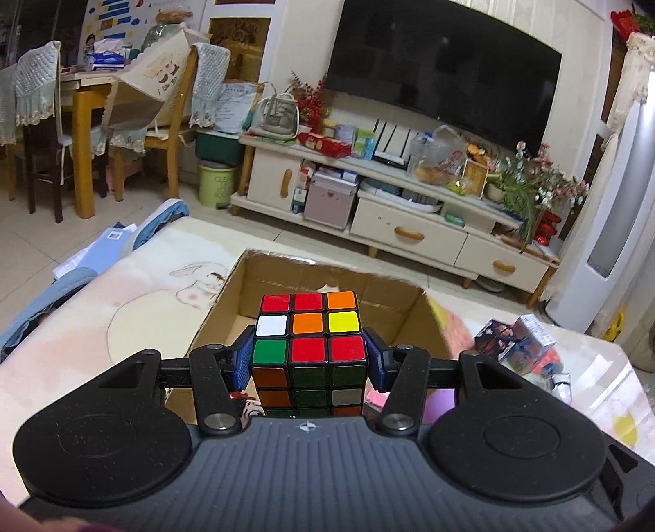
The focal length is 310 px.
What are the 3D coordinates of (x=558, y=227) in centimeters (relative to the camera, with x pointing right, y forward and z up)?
(131.3, 122.4, 17.4)

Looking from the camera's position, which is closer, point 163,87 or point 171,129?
point 163,87

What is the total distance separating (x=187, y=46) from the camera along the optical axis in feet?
3.257

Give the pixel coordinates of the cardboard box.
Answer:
[328, 287]

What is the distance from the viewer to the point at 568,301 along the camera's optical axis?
1.086 m

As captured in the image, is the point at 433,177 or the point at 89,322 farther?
the point at 433,177

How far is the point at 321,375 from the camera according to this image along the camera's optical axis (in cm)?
11.2

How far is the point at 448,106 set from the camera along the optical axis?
3.840ft

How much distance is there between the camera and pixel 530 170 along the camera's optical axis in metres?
1.145

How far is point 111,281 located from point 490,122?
151.5cm

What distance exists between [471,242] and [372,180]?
1.665ft

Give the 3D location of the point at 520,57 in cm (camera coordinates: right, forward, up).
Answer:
(98.0, 93.0, 95.0)

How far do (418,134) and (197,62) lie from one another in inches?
39.26

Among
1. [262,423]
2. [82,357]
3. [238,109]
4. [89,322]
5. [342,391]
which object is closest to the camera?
[262,423]

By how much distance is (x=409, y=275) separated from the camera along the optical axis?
129.6cm

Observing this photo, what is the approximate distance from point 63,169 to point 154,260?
1282mm

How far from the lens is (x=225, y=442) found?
0.178ft

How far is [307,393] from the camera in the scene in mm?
118
